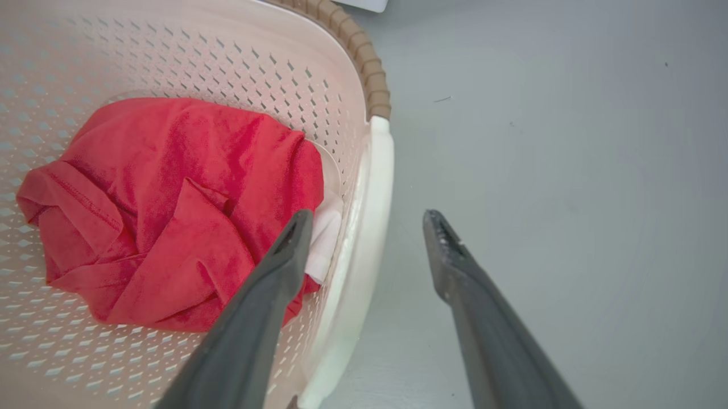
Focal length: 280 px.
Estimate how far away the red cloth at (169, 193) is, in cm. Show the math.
Actual size ≈ 17.7 cm
Endpoints: (80, 294), (242, 111)
Size in the image = √((242 − 80)² + (294 − 111)²) = 244 px
Distance from the camera = focal length × actual size / size in the image = 280 × 17.7 / 244 = 20.3 cm
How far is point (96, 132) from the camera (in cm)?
20.2
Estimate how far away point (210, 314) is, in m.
0.203
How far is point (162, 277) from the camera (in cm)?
19.6
